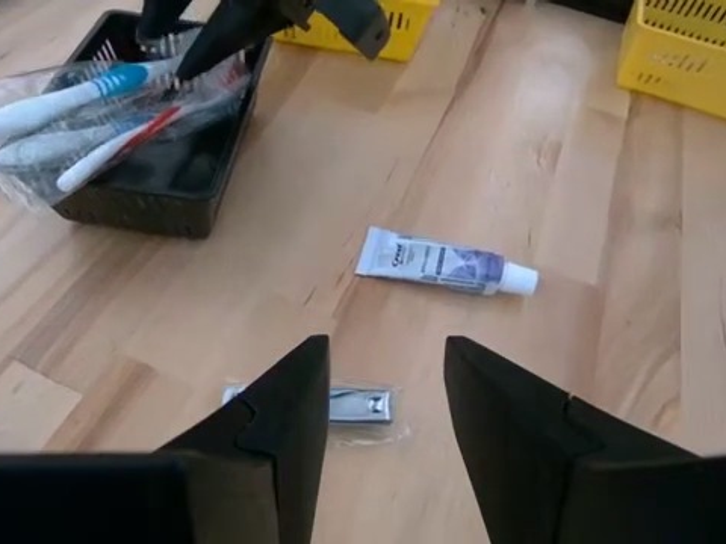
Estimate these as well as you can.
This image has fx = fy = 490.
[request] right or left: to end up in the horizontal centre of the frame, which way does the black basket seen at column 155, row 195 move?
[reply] right
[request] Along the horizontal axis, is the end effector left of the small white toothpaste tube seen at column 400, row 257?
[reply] yes
